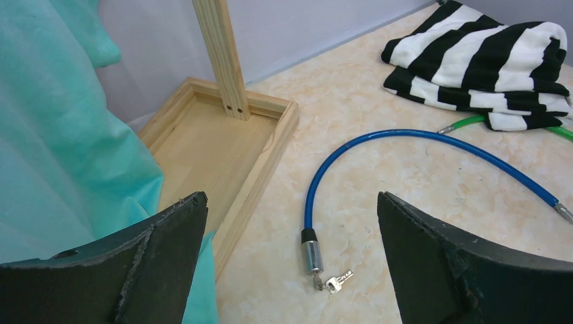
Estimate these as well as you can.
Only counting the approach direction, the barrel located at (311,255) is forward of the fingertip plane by 7.3cm.
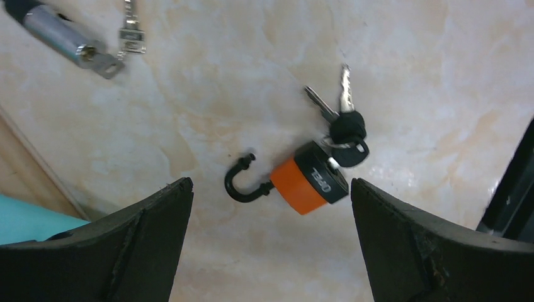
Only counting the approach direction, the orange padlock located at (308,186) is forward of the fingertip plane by 2.4cm.
